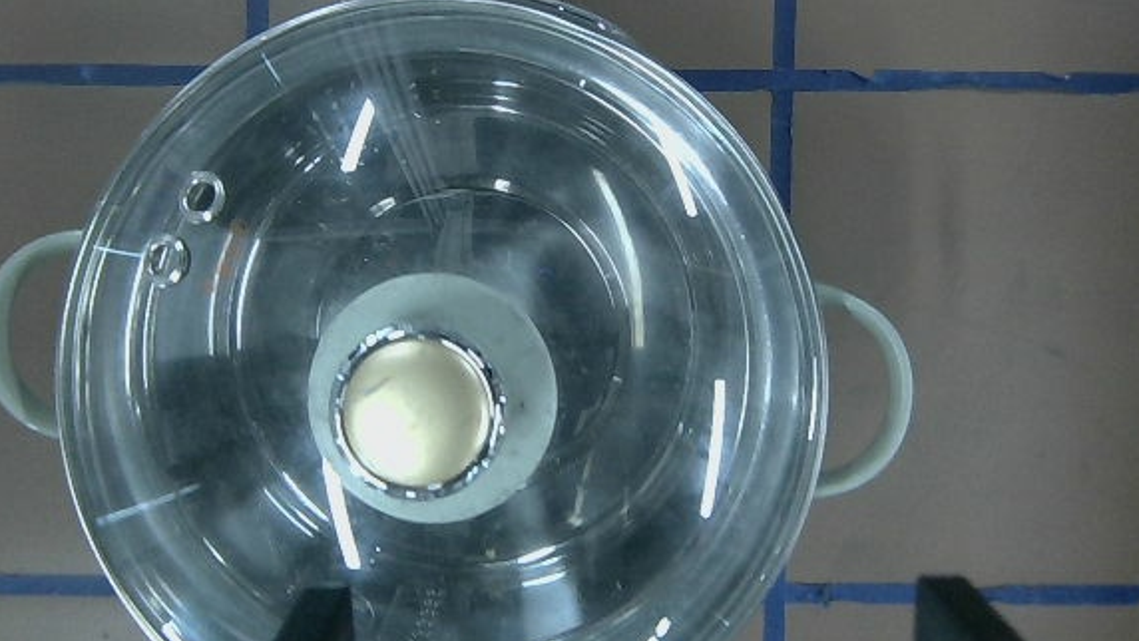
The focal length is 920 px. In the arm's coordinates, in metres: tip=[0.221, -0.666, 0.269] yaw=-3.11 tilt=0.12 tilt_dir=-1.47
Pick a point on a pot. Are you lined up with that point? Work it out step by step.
Pot: at (443, 327)
Where the gripper would land: (594, 405)
Offset right in the image ~ -0.043 m
Offset up in the image ~ 0.045 m
Image right, in the arm's axes = (cos(yaw), sin(yaw)) = (cos(-3.11), sin(-3.11)) = (-1.000, -0.032)
Image up, in the arm's axes = (-sin(yaw), cos(yaw)) = (0.032, -1.000)
Move = offset right * image right + offset up * image up = -0.043 * (-1.000, -0.032) + 0.045 * (0.032, -1.000) = (0.044, -0.044) m
Goal = tip + move = (0.221, -0.666) + (0.044, -0.044) = (0.265, -0.710) m
Distance to move = sqrt(0.044**2 + (-0.044)**2) = 0.062 m
Lined up (within 0.02 m)? 0.062 >= 0.02, so no
